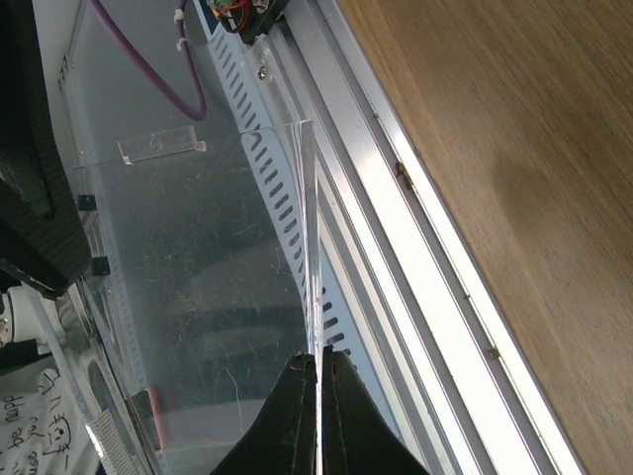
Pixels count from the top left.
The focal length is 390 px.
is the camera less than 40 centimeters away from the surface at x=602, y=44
yes
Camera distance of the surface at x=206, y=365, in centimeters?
The surface at x=206, y=365 lies at roughly 16.1 centimeters from the camera.
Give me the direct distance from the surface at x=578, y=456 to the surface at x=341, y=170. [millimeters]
Measured in 3D, the distance from the surface at x=578, y=456 to the surface at x=341, y=170 is 189 millimeters.
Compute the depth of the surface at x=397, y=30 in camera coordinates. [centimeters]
From where the picture was taken, the surface at x=397, y=30 is about 21.5 centimeters away.
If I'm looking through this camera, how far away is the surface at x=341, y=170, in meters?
The depth of the surface at x=341, y=170 is 0.251 meters.
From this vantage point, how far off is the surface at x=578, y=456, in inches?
In this image, the depth of the surface at x=578, y=456 is roughly 6.5 inches.
